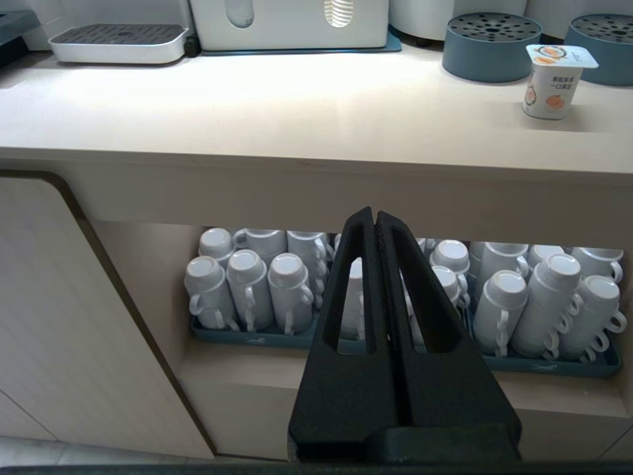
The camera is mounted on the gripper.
Input: Please tell me whether the spot at (x=161, y=402) or the beige countertop at (x=284, y=112) is farther from the camera.
Output: The spot at (x=161, y=402)
Input: Which is further off, the spot at (x=575, y=148) or the spot at (x=188, y=195)?
Output: The spot at (x=188, y=195)
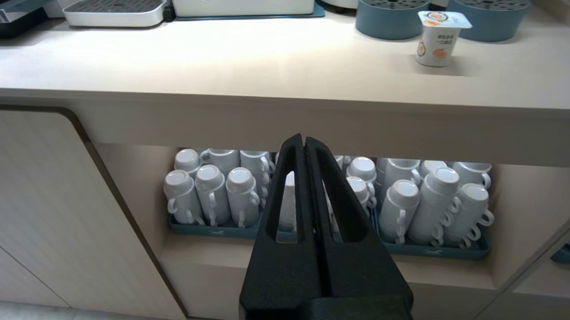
Input: Please tell me whether the spot at (x=41, y=298) or the spot at (x=160, y=175) is farther from the camera.
Output: The spot at (x=41, y=298)
Input: Which is further off, the spot at (x=323, y=41) or the spot at (x=69, y=303)?
Output: The spot at (x=69, y=303)
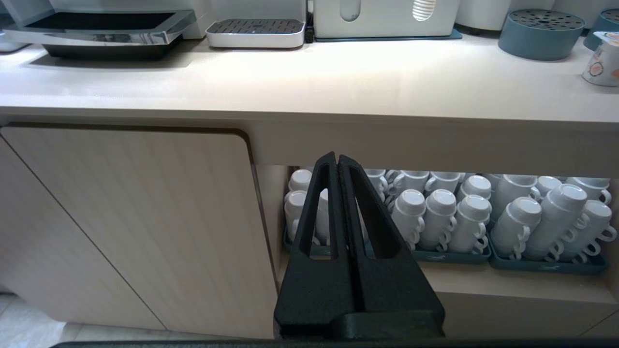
Input: Please tell me whether the spot at (x=162, y=328) or the cup at (x=602, y=67) is farther from the camera.
Output: The spot at (x=162, y=328)
Input: Which is further off, the spot at (x=222, y=144) or the spot at (x=492, y=180)?
Output: The spot at (x=492, y=180)
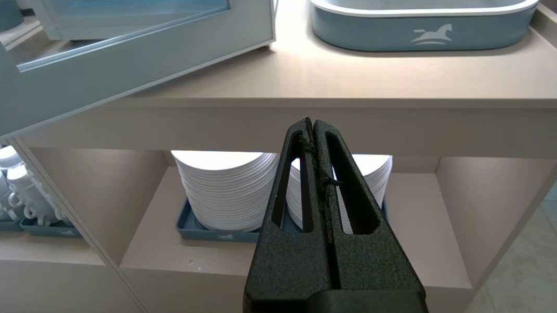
Input: Please tell me whether the spot at (x=476, y=221) or the spot at (x=457, y=53) is farther from the camera.
Output: The spot at (x=476, y=221)
Input: Which is further off, the blue-sided tray at (x=417, y=18) or the spot at (x=18, y=43)?
Output: The spot at (x=18, y=43)
